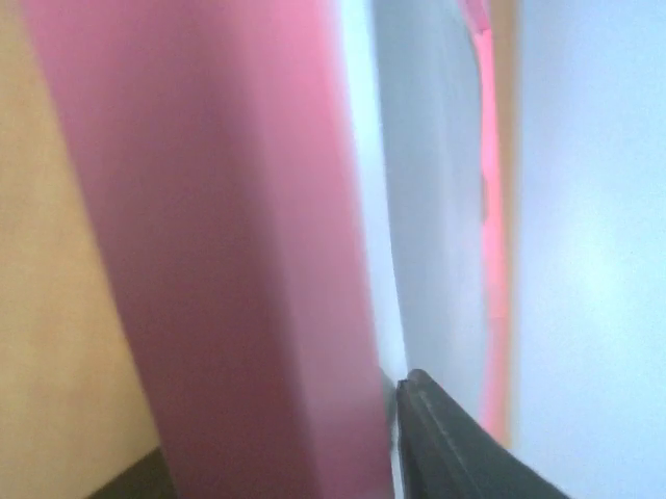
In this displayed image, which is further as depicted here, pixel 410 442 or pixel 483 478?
pixel 410 442

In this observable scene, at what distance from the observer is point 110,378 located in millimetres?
196

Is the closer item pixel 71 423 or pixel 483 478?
pixel 483 478

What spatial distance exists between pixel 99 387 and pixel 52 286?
0.052m

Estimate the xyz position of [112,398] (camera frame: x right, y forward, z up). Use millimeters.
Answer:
(-105, 196, -74)

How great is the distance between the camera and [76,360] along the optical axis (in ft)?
0.610

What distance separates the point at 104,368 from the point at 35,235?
6.9 centimetres

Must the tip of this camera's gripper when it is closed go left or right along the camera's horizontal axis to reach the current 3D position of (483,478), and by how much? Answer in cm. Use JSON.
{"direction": "right", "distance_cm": 1.9}

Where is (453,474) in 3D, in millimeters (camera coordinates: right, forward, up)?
(17, 57, -32)

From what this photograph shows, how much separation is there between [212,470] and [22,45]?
20.8 cm

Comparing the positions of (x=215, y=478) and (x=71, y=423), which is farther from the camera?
(x=71, y=423)

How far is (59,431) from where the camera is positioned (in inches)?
7.08

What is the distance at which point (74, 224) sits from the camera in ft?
0.616

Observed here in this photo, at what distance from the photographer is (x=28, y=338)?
0.174 meters

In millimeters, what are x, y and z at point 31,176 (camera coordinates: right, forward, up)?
(-130, 177, 31)

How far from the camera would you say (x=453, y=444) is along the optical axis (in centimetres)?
6.1

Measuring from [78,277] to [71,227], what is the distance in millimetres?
23

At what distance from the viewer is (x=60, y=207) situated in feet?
0.604

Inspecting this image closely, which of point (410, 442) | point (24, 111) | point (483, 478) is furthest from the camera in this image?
point (24, 111)

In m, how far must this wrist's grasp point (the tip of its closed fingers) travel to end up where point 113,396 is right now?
0.151

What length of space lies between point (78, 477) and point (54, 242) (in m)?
0.107

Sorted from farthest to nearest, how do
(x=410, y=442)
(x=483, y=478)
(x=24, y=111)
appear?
1. (x=24, y=111)
2. (x=410, y=442)
3. (x=483, y=478)

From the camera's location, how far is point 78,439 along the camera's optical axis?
18.5 cm

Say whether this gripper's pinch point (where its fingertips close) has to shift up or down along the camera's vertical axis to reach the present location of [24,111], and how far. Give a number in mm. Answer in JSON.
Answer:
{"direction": "up", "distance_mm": 93}

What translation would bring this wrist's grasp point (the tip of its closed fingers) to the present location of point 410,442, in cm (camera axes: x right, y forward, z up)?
(1.4, -2.1, -0.2)

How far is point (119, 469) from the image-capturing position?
0.196 m
